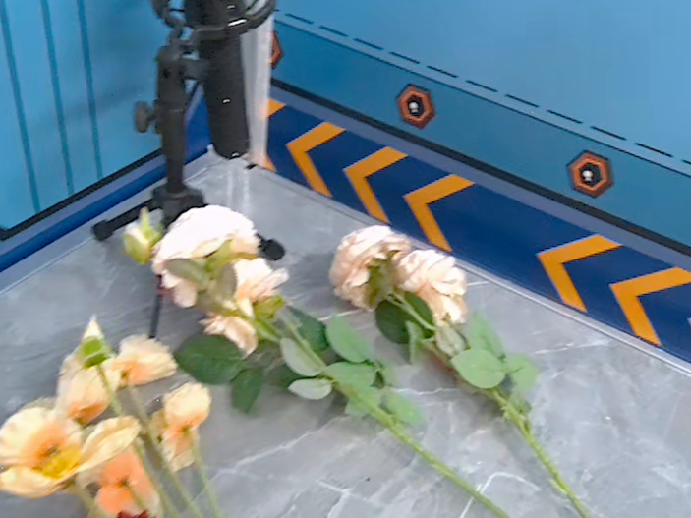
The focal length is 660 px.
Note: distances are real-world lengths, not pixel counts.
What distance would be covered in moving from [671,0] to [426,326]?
332 millimetres

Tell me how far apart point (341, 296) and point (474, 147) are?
21.8 cm

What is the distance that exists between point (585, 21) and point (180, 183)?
1.240 feet

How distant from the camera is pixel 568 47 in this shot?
1.935ft

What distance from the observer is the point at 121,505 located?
1.392 ft

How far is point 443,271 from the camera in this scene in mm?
573

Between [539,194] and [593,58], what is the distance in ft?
0.47

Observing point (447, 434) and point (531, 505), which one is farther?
point (447, 434)

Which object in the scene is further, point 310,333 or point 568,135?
point 568,135

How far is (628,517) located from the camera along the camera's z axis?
461 mm

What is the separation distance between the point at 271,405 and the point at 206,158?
35.4 cm

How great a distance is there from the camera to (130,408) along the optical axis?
502 mm

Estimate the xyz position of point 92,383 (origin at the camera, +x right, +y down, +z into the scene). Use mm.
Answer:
(-171, 80, 479)

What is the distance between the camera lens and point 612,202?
0.63m

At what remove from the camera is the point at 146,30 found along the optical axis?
26.29 inches

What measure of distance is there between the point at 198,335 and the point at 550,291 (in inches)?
15.09

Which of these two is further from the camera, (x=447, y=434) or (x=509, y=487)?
(x=447, y=434)

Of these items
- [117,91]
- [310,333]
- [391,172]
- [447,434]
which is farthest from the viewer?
[391,172]

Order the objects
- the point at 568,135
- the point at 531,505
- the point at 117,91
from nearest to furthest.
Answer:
the point at 531,505 → the point at 568,135 → the point at 117,91

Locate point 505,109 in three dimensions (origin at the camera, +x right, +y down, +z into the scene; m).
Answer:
(0.165, -0.142, 0.651)

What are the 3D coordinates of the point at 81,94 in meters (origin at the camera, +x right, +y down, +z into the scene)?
(-0.239, -0.143, 0.634)

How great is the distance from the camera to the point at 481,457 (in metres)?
0.49

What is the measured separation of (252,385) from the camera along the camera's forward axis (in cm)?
51.4
